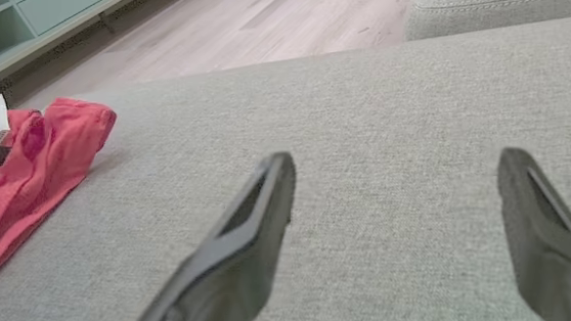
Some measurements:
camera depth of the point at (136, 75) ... 184.8 centimeters
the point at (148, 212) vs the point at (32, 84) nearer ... the point at (148, 212)
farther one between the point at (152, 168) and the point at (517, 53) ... the point at (152, 168)
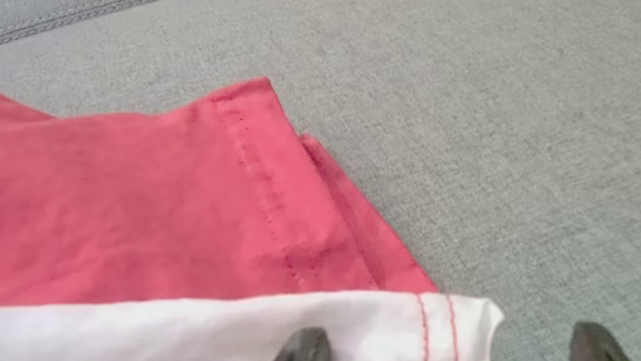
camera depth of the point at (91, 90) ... 26.2 centimeters
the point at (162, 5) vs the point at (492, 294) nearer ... the point at (492, 294)
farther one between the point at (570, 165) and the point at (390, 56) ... the point at (390, 56)
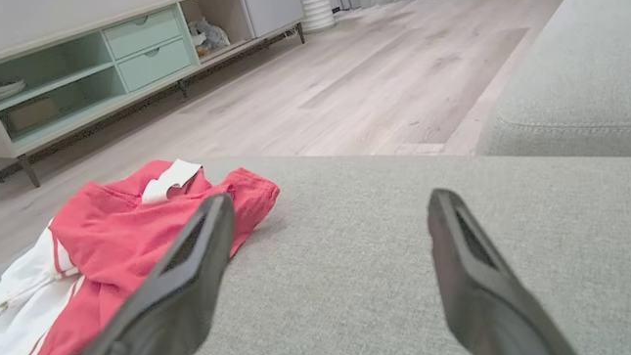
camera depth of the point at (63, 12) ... 221.2 centimeters
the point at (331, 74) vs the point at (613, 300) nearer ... the point at (613, 300)
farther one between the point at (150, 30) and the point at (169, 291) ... the point at (150, 30)
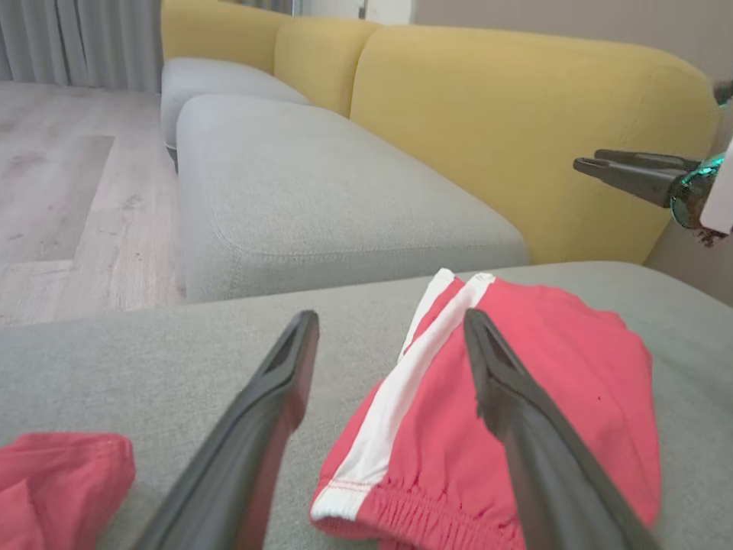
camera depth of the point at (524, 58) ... 74.9 centimeters
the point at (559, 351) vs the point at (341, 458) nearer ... the point at (341, 458)
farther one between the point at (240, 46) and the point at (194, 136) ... the point at (240, 46)
